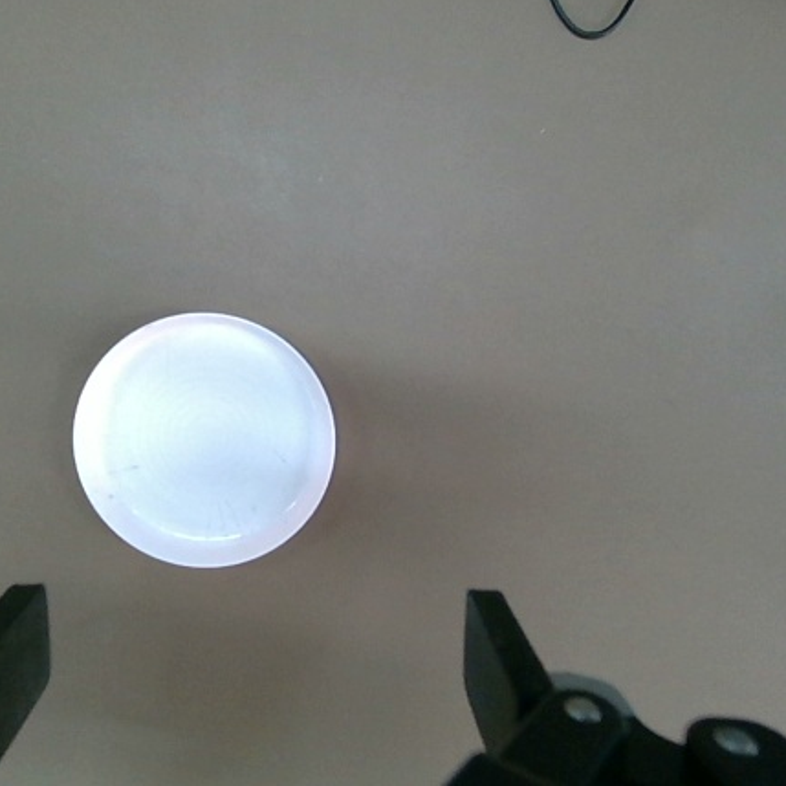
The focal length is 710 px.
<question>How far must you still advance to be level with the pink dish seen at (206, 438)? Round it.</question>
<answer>0.35 metres</answer>
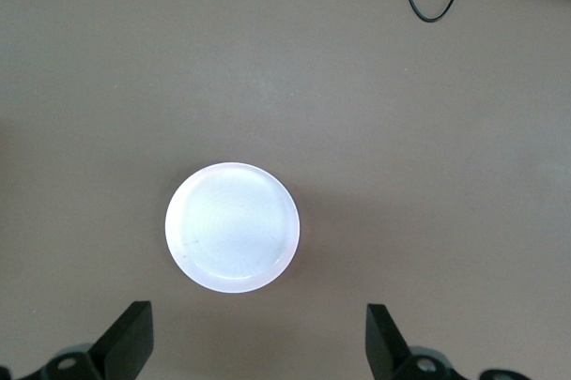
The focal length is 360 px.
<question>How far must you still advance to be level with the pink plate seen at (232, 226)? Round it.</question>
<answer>0.35 metres</answer>
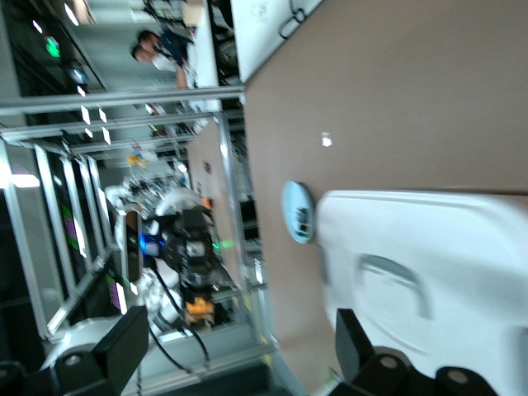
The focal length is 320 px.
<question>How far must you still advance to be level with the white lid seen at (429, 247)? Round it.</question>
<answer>0.12 metres</answer>
